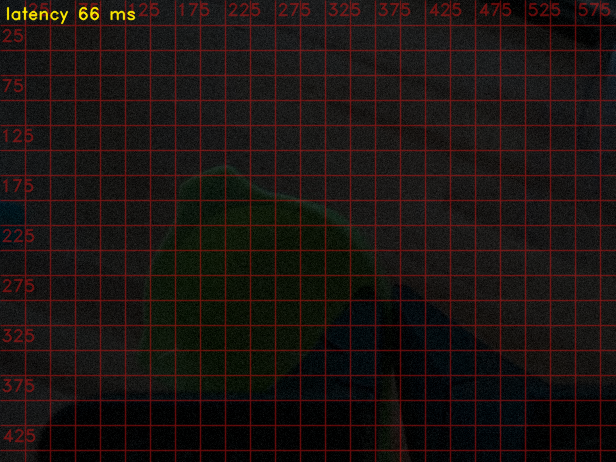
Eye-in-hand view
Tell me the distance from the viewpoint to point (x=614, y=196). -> The camera is 32.1 cm from point (x=614, y=196).
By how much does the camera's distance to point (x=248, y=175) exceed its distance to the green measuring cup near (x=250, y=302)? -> 18.7 cm, approximately.
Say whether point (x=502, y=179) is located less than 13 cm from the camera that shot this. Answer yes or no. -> no
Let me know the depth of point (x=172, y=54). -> The depth is 33.5 cm.
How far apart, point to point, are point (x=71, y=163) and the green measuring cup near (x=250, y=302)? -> I get 25.5 cm.
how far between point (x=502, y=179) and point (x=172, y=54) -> Somewhere around 28.0 cm.
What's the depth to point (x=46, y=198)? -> It's roughly 32.0 cm from the lens.
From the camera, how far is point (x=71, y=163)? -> Point (x=71, y=163) sits about 32.4 cm away.
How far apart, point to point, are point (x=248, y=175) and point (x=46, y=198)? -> Roughly 14.6 cm.
